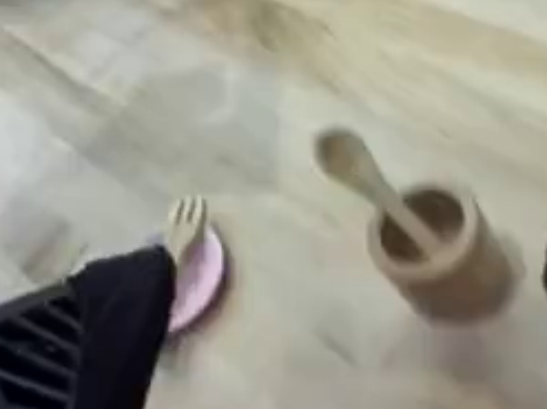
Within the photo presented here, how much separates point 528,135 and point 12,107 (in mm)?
447

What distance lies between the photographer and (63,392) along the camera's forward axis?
14.4cm

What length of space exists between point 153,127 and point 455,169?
24.4cm

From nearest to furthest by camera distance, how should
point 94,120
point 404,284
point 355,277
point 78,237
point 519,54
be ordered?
point 404,284, point 355,277, point 519,54, point 78,237, point 94,120

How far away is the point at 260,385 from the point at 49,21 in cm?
44.8

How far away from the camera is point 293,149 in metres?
0.537

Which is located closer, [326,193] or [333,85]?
[326,193]

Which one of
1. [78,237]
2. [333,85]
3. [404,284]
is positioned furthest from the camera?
[78,237]

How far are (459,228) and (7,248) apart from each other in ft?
1.169

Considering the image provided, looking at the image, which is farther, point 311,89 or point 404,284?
point 311,89

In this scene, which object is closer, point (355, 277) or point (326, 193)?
point (355, 277)

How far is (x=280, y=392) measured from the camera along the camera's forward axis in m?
0.447

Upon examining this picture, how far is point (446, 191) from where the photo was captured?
39.5cm

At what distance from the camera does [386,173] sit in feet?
1.607

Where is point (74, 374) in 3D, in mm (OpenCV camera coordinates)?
(-35, 30, 148)

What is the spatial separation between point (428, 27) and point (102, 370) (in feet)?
1.429

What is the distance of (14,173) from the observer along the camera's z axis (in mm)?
659

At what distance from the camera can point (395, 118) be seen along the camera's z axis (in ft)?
1.672

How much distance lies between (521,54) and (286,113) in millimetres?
162

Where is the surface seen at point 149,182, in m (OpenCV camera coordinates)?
(-0.086, -0.016, 0.583)

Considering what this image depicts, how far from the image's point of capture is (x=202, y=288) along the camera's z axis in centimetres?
49.8

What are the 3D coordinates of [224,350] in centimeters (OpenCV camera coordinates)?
(-2.8, 8.6, 47.9)

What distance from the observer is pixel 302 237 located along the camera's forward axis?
495mm
